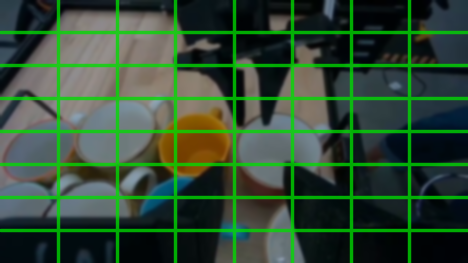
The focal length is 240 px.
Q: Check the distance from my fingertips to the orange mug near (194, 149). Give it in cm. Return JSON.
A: {"value_cm": 26.9}
